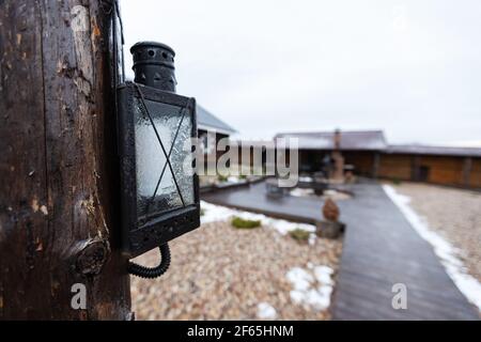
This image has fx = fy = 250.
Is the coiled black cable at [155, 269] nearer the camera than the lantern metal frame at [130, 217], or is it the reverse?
The lantern metal frame is the nearer one.

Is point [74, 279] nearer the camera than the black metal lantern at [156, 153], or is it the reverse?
Point [74, 279] is the nearer one.

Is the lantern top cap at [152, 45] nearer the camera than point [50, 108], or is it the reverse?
Point [50, 108] is the nearer one.

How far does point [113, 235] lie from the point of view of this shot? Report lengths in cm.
36.3 centimeters.

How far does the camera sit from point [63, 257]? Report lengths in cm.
Depth: 31.2 centimeters.

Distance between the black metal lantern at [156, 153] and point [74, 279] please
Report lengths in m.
Close to 0.196 meters.

